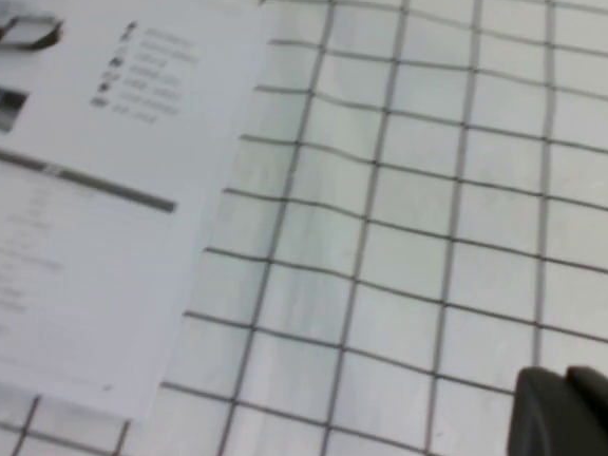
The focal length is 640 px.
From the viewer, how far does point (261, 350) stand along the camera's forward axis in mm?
334

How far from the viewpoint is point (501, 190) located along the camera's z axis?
1.235 ft

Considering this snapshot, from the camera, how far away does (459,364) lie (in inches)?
12.95

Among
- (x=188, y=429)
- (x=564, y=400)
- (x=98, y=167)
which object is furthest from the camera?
(x=98, y=167)

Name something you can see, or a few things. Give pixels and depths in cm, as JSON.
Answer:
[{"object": "book", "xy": [76, 188], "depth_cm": 36.9}]

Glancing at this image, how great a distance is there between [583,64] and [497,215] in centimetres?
13.1

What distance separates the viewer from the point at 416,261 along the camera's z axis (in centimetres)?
35.6

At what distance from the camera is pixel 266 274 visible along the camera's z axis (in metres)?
0.353

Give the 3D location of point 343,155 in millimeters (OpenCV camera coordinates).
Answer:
(24, -44, 389)

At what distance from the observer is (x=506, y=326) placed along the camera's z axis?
1.109ft

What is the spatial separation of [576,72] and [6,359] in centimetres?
37.7

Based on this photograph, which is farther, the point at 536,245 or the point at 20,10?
the point at 20,10

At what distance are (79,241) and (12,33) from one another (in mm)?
166

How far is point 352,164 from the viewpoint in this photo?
38.6 centimetres

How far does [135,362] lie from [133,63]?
19.5 cm

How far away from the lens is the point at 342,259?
1.170ft

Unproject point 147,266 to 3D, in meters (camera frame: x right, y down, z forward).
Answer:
(-0.086, 0.021, 0.352)

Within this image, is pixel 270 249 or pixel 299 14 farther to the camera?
pixel 299 14
